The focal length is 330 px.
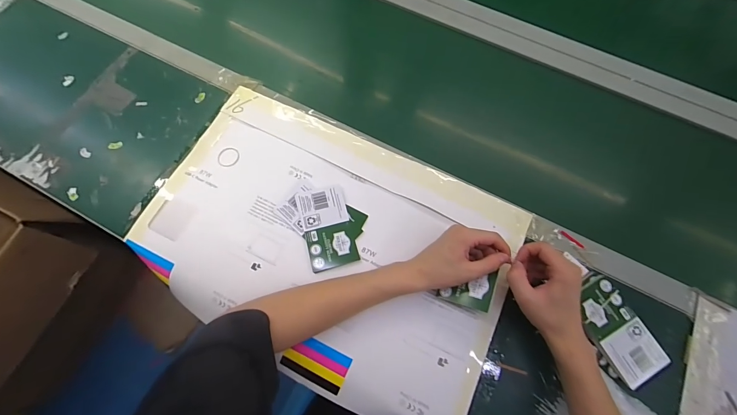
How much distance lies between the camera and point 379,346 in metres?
0.450

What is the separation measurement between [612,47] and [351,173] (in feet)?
3.191

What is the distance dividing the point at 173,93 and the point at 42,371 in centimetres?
115.1

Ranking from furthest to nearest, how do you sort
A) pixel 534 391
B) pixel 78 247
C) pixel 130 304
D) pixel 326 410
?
1. pixel 130 304
2. pixel 78 247
3. pixel 326 410
4. pixel 534 391

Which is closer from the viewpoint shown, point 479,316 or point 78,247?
point 479,316

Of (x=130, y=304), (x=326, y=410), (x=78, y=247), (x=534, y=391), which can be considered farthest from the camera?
(x=130, y=304)

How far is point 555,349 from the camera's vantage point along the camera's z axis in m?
0.400

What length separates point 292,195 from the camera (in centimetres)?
52.0

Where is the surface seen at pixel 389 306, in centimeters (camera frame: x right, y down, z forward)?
(3.0, 13.9, 46.5)

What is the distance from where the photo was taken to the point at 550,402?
41.5 centimetres

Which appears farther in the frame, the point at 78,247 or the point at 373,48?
the point at 373,48

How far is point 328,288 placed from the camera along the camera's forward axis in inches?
16.67

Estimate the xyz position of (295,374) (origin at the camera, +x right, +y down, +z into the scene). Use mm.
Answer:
(-97, 225, 445)

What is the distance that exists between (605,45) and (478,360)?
1047mm

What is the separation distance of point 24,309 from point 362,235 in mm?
912

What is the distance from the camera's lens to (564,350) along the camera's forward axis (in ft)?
1.289

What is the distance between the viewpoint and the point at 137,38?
2.125 feet

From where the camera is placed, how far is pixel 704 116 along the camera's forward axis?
76.1cm

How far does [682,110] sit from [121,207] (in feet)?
4.000

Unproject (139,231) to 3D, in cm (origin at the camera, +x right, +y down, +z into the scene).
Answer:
(-35.0, 3.7, 50.6)

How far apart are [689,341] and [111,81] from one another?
39.30 inches

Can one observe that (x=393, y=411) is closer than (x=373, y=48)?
Yes

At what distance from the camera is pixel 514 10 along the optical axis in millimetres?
988
